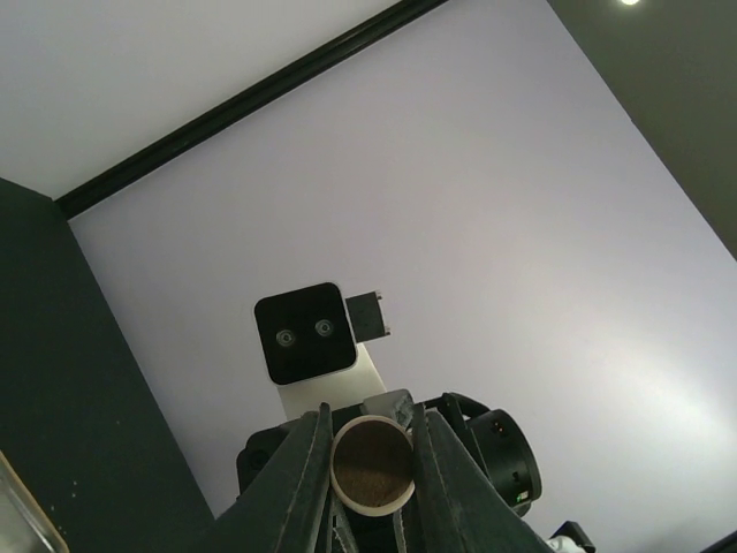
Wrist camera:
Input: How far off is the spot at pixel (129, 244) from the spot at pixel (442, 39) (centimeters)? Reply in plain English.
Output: As the crow flies, the spot at pixel (442, 39) to the spot at pixel (129, 244) is 67 cm.
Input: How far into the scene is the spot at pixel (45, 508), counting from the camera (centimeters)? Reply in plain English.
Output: In camera coordinates, the spot at pixel (45, 508) has a depth of 43 cm.
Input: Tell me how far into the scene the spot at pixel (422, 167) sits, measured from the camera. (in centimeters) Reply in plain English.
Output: The depth of the spot at pixel (422, 167) is 79 cm.
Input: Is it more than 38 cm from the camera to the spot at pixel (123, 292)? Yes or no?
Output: yes
